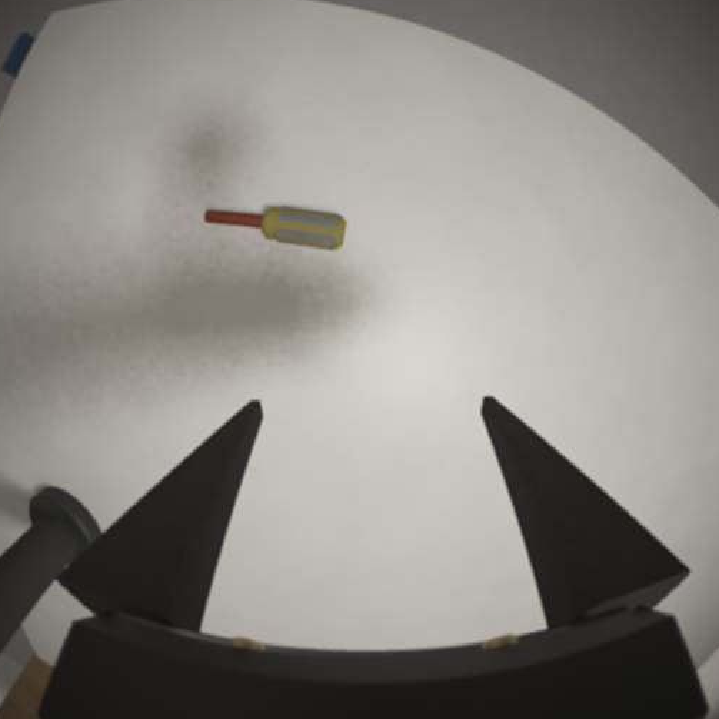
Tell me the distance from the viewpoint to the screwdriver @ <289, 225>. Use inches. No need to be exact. 8 inches.
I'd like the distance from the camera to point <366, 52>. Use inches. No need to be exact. 8 inches.
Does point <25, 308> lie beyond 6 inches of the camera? Yep.
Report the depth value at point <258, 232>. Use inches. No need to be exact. 9 inches.
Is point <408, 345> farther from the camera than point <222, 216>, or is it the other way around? Point <408, 345>.
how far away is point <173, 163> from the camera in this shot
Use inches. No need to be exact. 8 inches.
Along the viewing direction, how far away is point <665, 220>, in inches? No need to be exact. 9 inches.
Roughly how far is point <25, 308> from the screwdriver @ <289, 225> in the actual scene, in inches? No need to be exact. 10 inches.
